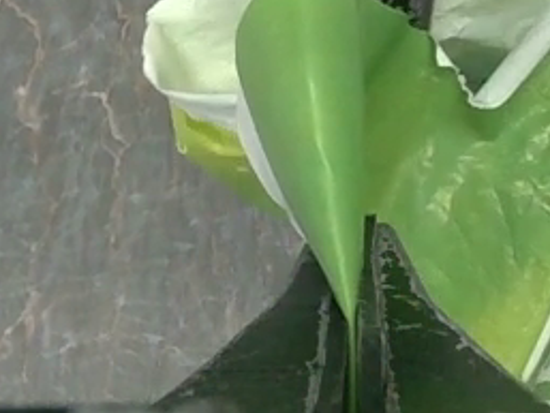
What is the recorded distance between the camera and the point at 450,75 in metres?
0.161

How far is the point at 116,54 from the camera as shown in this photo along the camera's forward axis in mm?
538

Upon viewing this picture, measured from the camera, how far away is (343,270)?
0.377 feet

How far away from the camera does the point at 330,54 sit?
125 millimetres

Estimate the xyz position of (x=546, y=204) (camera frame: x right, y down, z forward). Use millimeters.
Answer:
(51, 0, 170)

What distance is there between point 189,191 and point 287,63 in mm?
363

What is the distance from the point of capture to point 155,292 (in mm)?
484

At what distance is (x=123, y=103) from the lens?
526 millimetres

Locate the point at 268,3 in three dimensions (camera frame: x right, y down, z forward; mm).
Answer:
(-1, -29, 131)

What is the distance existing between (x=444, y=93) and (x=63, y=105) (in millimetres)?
418

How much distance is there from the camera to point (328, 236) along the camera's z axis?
0.119 m

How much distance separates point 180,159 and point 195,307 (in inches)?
3.15

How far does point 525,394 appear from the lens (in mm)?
83

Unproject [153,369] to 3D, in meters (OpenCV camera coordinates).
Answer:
(-0.059, 0.079, 0.473)

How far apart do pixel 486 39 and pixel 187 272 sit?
327mm

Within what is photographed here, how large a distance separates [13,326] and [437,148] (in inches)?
16.07

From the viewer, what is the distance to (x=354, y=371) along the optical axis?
93 millimetres
